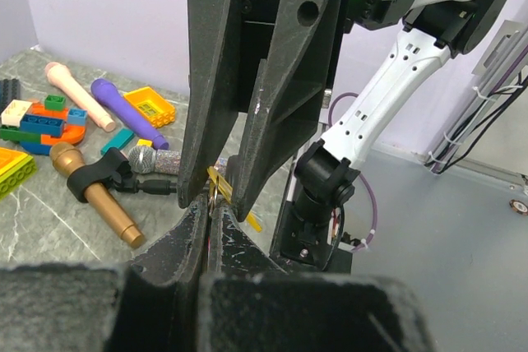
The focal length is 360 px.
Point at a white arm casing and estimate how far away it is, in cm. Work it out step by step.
Pixel: (417, 59)
Endpoints: (334, 156), (431, 37)
Size in the image = sqrt((431 - 334)**2 + (156 - 37)**2) = 154 px
Physical size ~ 19.2 cm
Distance = focal length * physical size / size in the image = 360 * 19.2 / 154 = 44.9 cm
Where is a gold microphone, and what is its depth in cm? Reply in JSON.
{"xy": [66, 155], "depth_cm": 58.0}
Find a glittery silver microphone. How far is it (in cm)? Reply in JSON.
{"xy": [150, 160], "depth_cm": 60.7}
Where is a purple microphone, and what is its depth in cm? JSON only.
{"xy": [104, 90], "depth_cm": 73.1}
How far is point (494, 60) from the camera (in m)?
0.635
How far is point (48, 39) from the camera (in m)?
0.893
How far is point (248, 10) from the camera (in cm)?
16.1
